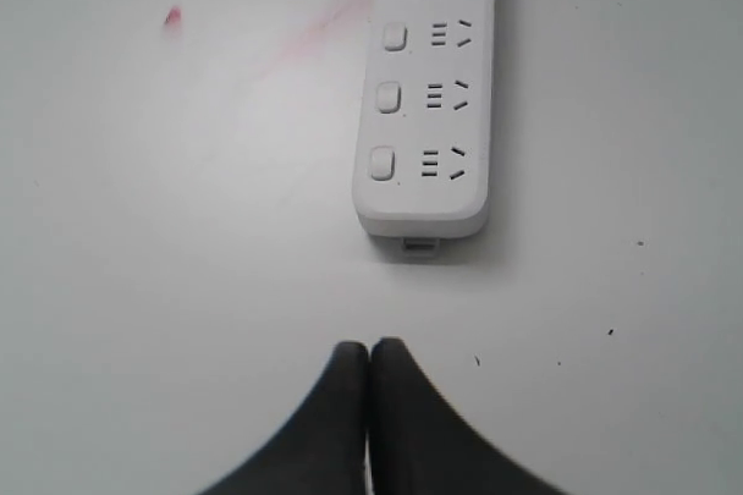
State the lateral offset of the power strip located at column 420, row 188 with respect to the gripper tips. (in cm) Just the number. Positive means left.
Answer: -2.8
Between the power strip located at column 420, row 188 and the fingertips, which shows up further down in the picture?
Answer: the fingertips
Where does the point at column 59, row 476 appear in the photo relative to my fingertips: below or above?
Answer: below
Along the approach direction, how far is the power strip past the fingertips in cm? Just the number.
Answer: 19.9
